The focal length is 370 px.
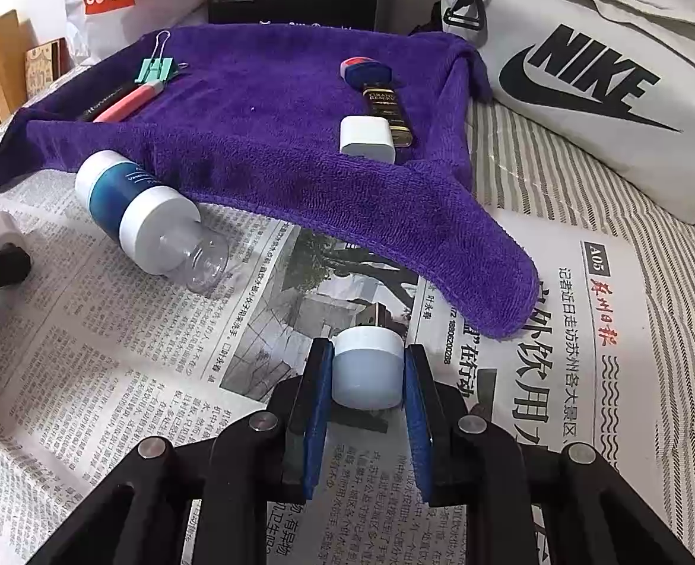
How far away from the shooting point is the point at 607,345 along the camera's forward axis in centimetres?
12.7

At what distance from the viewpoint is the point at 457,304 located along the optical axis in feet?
0.457

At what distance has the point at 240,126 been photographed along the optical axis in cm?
21.4

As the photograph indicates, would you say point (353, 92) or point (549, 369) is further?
point (353, 92)

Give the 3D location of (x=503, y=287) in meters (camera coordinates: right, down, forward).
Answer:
(0.057, 0.002, 0.126)

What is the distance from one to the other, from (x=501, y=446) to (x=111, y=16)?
51.2cm

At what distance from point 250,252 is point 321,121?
0.376 ft

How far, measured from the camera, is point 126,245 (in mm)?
129

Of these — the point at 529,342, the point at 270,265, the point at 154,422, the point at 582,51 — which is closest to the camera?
the point at 154,422

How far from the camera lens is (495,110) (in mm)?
261

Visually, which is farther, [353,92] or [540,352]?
[353,92]

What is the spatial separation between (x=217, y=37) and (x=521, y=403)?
15.29 inches

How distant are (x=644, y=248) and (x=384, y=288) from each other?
6.82 inches

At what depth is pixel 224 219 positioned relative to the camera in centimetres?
16.9

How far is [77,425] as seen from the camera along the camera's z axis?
0.103 meters

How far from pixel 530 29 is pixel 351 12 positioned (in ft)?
0.661

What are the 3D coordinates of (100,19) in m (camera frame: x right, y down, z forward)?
(-0.308, -0.307, 0.277)

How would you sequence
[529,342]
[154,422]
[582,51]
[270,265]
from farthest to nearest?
1. [582,51]
2. [270,265]
3. [529,342]
4. [154,422]

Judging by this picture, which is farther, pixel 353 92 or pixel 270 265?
pixel 353 92

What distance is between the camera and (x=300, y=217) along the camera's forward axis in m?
0.164

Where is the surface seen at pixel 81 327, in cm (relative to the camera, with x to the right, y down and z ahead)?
(-11.7, 2.1, 12.9)

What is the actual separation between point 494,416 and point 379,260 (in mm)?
80

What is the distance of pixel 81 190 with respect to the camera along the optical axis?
0.475ft
